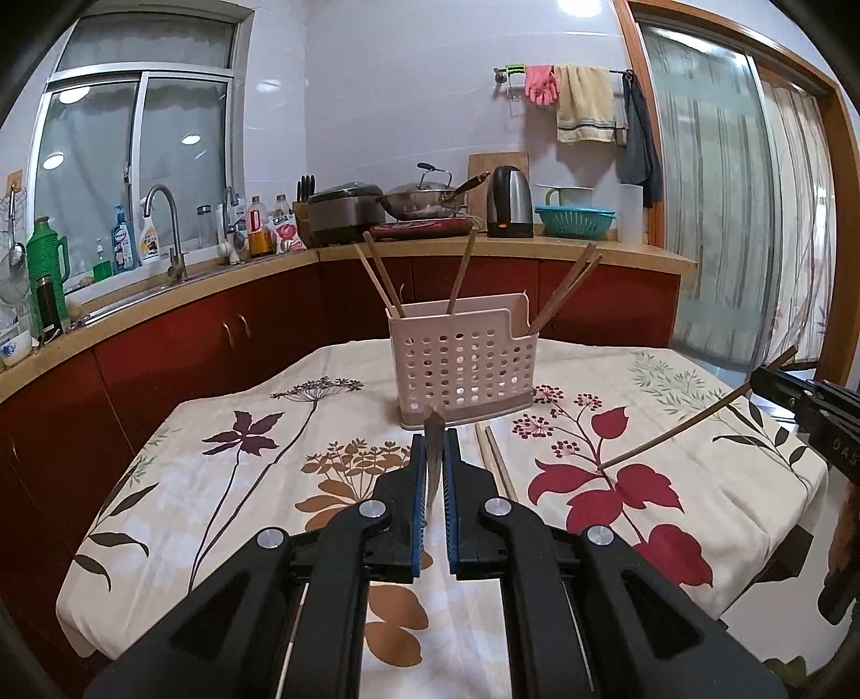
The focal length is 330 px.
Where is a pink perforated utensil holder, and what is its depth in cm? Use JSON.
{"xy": [467, 365], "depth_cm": 38.9}
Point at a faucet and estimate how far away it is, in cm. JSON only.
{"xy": [177, 261], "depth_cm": 90.0}
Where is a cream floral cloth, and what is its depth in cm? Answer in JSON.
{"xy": [288, 452], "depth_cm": 37.2}
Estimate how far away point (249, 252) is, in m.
1.197
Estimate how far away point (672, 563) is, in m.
0.188
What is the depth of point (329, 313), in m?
1.124
